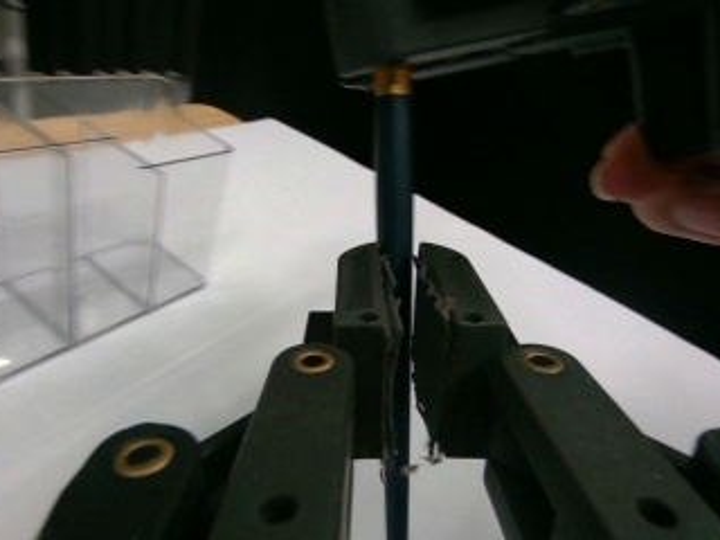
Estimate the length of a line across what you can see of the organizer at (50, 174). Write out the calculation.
True size ≈ 12.1 cm
Edges: (51, 76), (56, 353)
Apparent size = √((56 − 51)² + (353 − 76)²) = 277 px
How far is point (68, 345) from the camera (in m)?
0.221
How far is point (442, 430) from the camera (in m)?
0.078
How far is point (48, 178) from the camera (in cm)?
17.1
